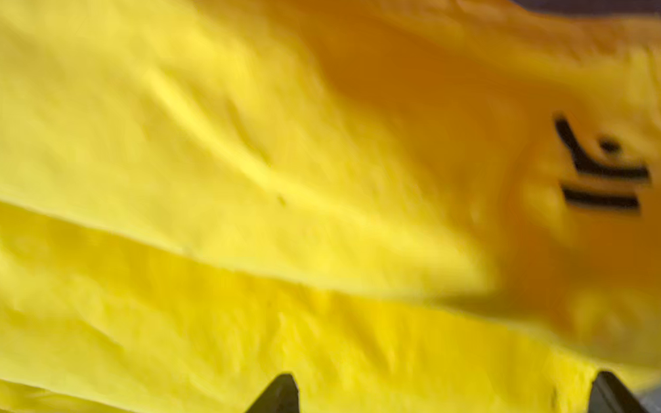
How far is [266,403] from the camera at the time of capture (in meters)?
0.090

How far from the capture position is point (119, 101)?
0.107 m

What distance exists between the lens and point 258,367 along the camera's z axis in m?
0.186

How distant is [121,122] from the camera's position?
0.356 feet

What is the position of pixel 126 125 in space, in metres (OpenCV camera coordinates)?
(-0.043, -0.018, 0.108)

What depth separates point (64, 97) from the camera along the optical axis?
108 millimetres

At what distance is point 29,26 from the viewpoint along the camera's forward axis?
105mm

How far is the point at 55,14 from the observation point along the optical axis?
0.339ft

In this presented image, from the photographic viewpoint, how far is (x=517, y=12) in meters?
0.143

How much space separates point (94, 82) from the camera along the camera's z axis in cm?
10.7
